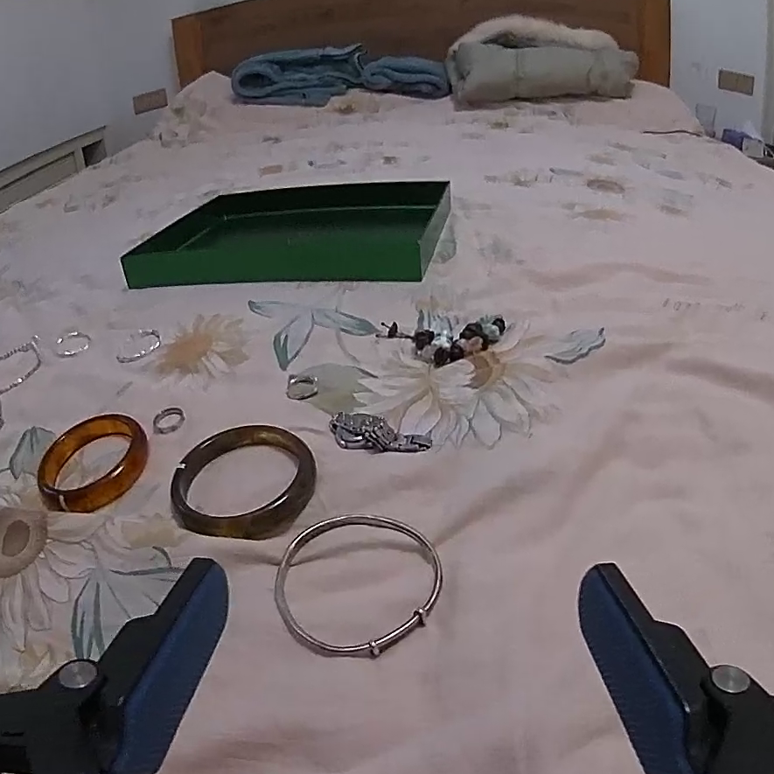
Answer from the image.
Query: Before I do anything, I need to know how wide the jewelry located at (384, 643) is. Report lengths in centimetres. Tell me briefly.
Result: Looks like 7.0 centimetres.
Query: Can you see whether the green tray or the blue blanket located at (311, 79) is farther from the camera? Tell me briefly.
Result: Probably the blue blanket.
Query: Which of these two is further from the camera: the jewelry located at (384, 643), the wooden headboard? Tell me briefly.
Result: The wooden headboard, I'd say.
